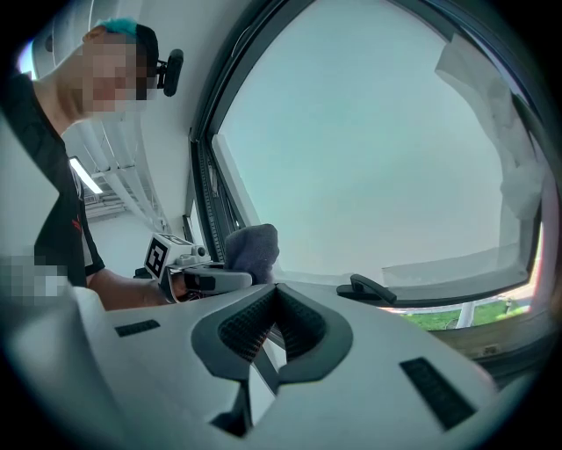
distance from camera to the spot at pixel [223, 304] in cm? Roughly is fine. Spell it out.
seven centimetres
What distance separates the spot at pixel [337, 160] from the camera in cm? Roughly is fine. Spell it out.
twenty-five centimetres
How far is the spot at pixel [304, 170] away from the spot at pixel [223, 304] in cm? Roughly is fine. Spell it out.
thirty-two centimetres
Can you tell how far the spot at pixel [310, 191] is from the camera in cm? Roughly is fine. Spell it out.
thirty-three centimetres
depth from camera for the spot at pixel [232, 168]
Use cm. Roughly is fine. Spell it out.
fifty-two centimetres
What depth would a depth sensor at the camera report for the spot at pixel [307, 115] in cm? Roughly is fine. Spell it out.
twenty-six centimetres
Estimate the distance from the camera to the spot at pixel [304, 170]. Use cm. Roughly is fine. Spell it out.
thirty-two centimetres
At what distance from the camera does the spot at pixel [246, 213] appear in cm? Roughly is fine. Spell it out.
fifty-four centimetres
